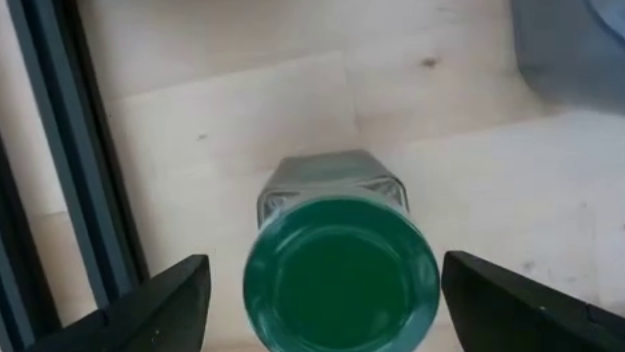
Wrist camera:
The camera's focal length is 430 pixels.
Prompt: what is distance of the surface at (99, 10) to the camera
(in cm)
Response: Somewhere near 18.2 cm.

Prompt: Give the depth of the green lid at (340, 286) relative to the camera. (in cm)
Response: Approximately 8.9 cm.

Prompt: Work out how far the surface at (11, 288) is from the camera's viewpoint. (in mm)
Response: The depth is 183 mm.

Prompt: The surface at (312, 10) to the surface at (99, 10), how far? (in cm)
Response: I'd say 9.2 cm.

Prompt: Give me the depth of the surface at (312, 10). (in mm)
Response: Close to 182 mm.

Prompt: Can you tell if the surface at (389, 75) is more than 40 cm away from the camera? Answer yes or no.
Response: No.

